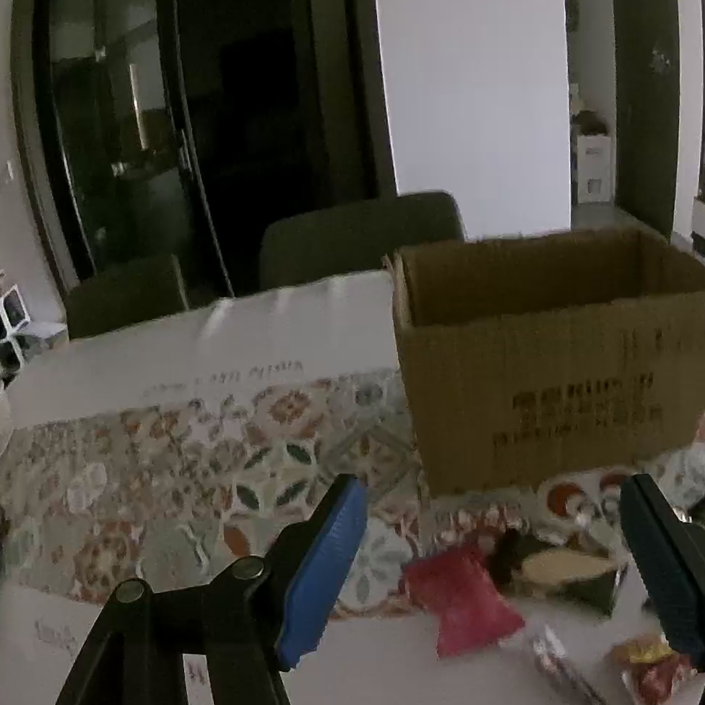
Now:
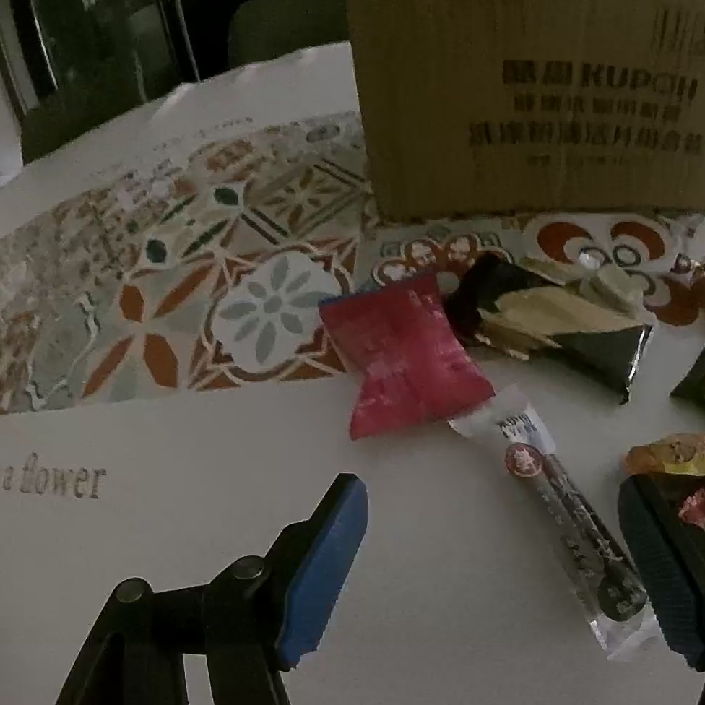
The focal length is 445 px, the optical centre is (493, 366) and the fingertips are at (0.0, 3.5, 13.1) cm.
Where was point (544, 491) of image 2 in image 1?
[558, 678]
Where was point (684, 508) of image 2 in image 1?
[646, 677]
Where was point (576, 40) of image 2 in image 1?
[562, 371]
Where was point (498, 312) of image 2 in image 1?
[523, 571]
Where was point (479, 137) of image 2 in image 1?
[500, 441]
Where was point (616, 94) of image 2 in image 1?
[594, 398]
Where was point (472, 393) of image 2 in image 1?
[511, 623]
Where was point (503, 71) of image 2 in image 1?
[513, 401]
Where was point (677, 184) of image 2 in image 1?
[648, 437]
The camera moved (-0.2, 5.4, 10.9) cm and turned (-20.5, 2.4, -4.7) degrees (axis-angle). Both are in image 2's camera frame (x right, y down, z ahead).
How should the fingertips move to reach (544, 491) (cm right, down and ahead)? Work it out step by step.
In image 1: (558, 678)
Lens distortion: too large to triangulate
Depth by eye: about 14.3 cm
Right of the camera: about 1.7 cm
Down from the camera: about 4.2 cm
Offset = (right, down, depth) - fingertips = (1.7, 4.2, 14.3) - (0.0, 3.5, 13.1) = (1.7, 0.7, 1.2) cm
Would closing now pinch that exact spot? maybe
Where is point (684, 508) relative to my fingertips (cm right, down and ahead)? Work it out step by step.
In image 1: (646, 677)
Lens distortion: too large to triangulate
Depth by eye: about 13.7 cm
Right of the camera: about 6.6 cm
Down from the camera: about 4.9 cm
Offset = (right, down, depth) - fingertips = (6.6, 4.9, 13.7) - (0.0, 3.5, 13.1) = (6.6, 1.4, 0.6) cm
Would closing now pinch that exact spot? no
